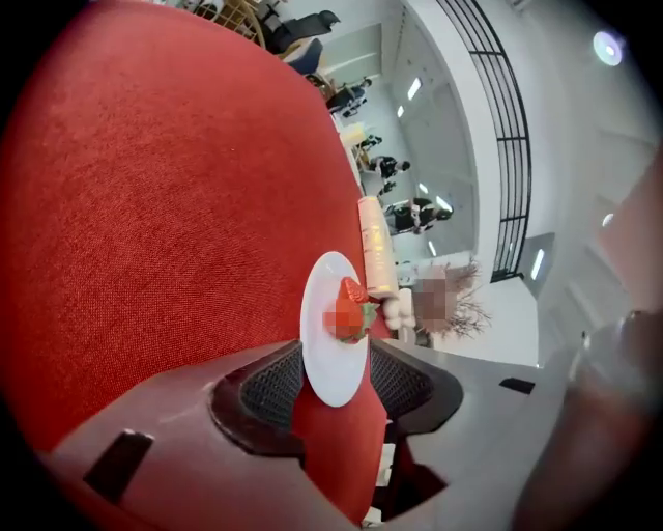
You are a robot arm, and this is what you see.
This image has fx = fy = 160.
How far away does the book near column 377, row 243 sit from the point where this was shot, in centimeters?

31.0

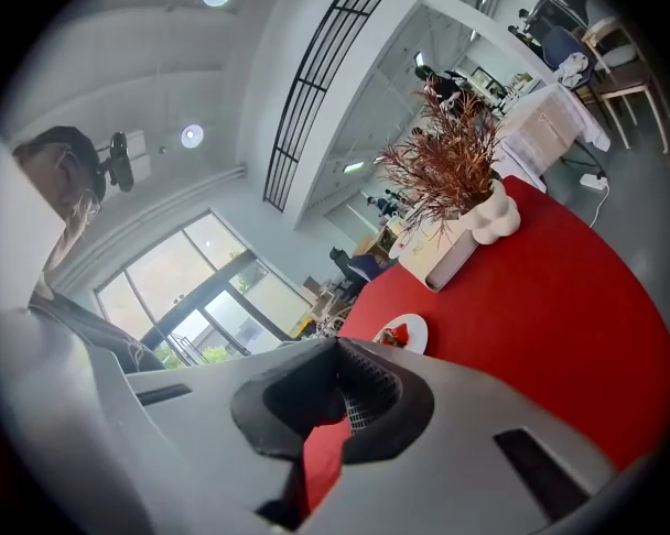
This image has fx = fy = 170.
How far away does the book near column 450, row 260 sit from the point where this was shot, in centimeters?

28.2

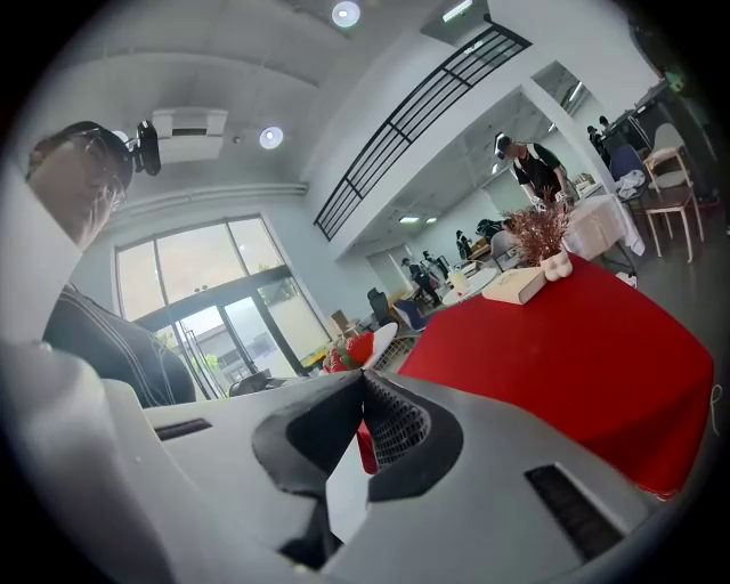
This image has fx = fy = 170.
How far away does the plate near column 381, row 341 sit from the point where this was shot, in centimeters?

18.8

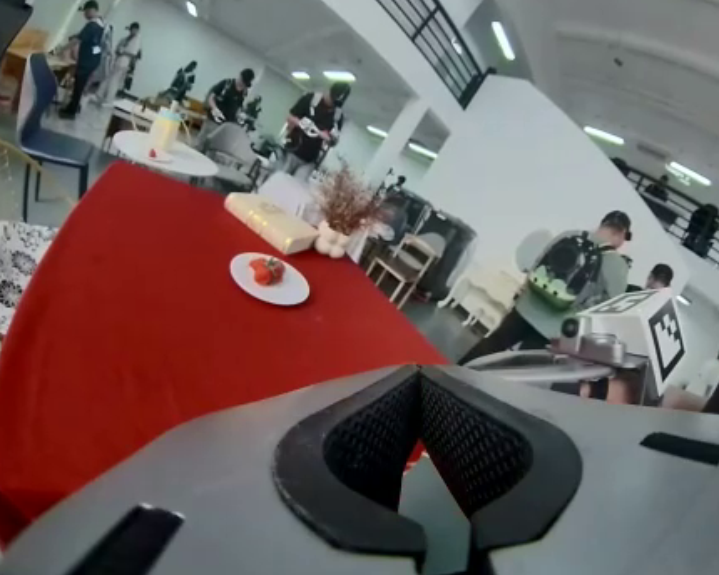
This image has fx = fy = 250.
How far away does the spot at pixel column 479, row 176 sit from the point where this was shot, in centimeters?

300.6

